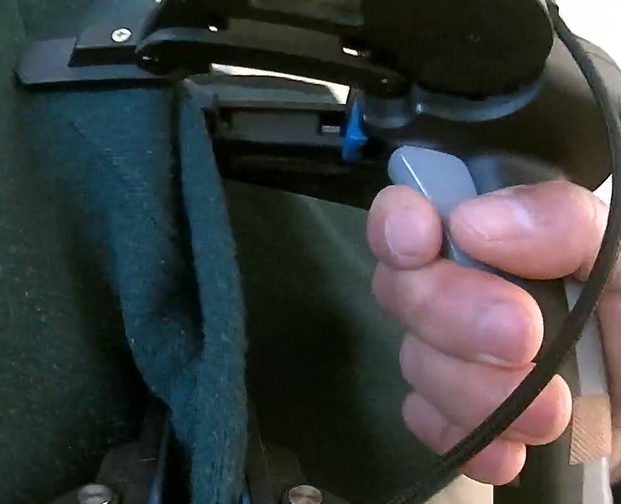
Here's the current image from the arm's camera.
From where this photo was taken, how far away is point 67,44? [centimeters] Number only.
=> 11.6
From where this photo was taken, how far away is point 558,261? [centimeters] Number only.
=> 9.8
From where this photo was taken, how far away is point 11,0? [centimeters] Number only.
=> 10.7
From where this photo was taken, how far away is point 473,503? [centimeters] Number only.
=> 23.8
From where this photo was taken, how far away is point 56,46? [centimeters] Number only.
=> 11.4
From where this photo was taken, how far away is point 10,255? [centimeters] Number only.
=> 9.4
